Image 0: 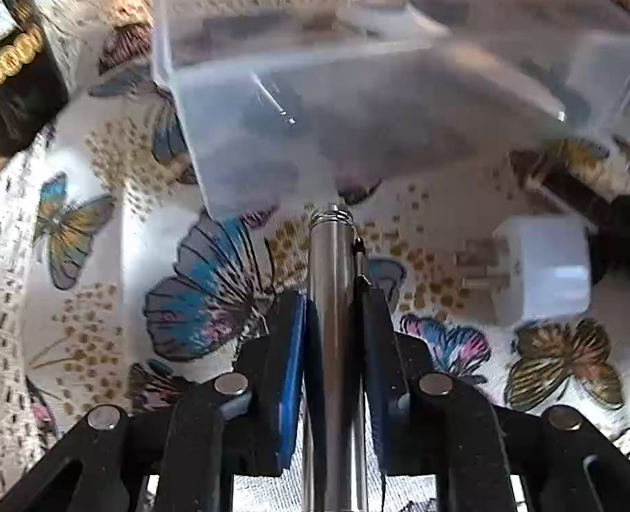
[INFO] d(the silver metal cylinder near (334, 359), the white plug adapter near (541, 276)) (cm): 7
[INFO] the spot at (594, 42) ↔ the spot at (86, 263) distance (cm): 25
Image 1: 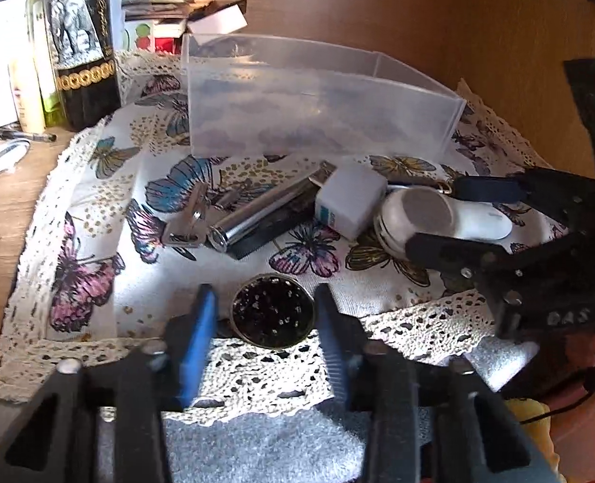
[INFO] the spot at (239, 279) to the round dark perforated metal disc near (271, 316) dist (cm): 3
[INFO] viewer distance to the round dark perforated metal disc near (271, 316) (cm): 11
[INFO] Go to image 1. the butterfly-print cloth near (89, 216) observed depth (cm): 14
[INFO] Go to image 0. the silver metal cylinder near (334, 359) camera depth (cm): 11
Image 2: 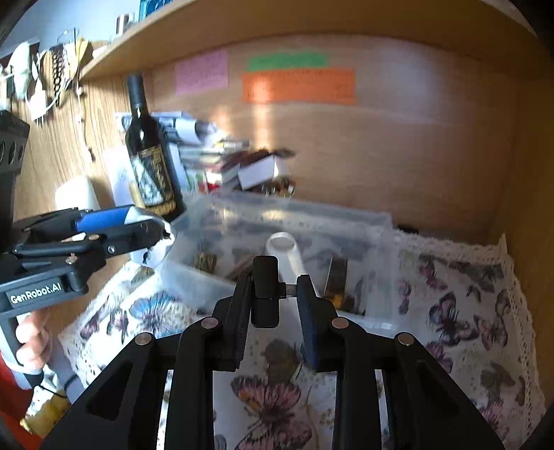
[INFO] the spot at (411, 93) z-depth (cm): 25
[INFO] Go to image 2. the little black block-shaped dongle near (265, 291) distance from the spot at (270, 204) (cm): 21
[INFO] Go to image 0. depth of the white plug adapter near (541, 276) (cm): 12
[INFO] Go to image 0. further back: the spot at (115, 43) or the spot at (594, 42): spot at (115, 43)
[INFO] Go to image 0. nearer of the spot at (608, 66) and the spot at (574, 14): spot at (608, 66)
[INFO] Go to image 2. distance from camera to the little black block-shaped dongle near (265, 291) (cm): 12
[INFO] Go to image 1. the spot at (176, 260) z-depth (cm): 14
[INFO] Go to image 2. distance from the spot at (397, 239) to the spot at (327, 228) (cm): 12
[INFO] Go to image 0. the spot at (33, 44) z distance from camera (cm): 17
